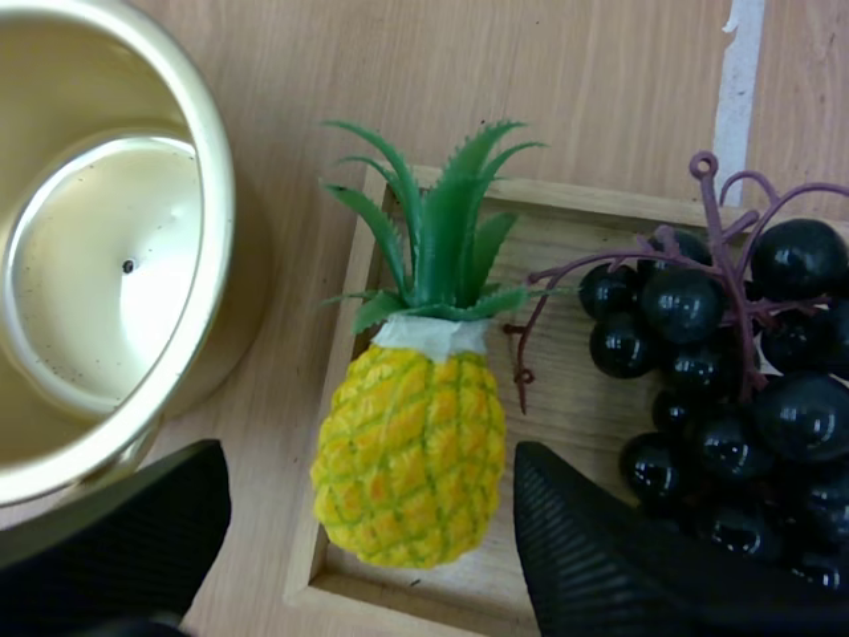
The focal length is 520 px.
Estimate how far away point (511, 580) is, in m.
0.18
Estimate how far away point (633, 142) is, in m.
0.20
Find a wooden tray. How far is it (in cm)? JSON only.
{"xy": [585, 412], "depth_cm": 18.3}
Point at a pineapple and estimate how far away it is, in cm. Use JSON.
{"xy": [407, 465], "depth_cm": 13.3}
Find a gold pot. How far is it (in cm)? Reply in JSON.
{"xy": [122, 252], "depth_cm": 22.5}
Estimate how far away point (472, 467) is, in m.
0.14
